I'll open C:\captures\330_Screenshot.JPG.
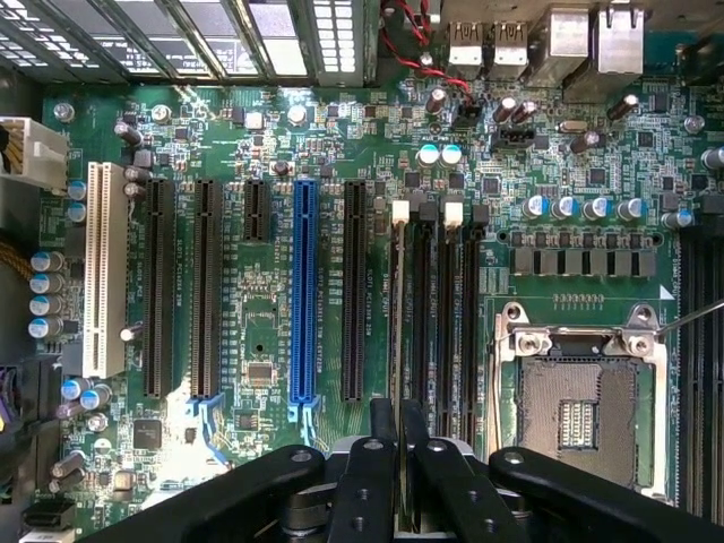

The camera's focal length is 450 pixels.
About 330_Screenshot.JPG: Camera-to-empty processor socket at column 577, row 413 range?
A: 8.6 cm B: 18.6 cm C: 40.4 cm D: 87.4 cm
B: 18.6 cm
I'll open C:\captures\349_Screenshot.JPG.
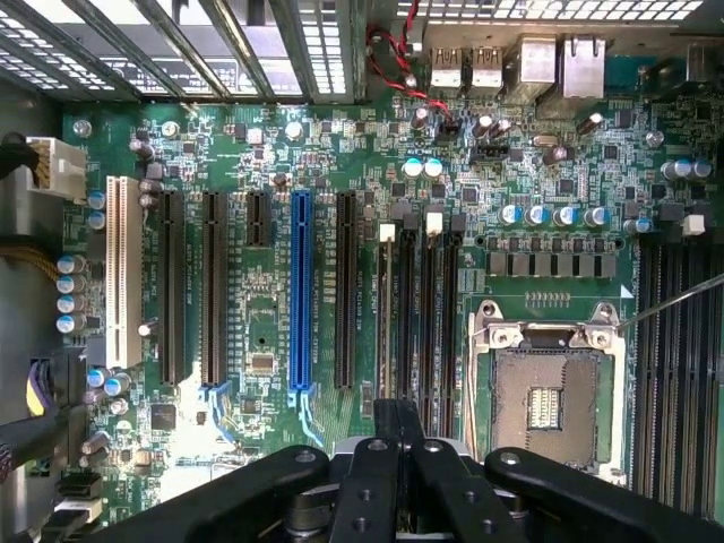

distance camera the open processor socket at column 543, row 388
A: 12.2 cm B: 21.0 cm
B: 21.0 cm
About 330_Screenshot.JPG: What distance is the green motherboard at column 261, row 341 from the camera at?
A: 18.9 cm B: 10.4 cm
A: 18.9 cm
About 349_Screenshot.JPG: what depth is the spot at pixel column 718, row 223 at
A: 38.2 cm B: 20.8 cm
B: 20.8 cm
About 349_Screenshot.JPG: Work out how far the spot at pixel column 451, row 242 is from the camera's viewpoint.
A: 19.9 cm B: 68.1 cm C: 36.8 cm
A: 19.9 cm
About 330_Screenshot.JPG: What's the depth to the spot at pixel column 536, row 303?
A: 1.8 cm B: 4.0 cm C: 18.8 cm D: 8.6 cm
C: 18.8 cm
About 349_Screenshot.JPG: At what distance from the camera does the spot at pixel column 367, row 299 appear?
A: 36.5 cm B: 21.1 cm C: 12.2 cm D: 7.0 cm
B: 21.1 cm
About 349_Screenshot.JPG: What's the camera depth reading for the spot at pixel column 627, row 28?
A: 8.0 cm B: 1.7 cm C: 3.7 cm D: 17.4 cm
D: 17.4 cm
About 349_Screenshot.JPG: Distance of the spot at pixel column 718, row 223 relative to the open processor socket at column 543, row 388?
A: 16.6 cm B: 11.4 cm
B: 11.4 cm
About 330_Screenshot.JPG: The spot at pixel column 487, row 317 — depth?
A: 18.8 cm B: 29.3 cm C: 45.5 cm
A: 18.8 cm
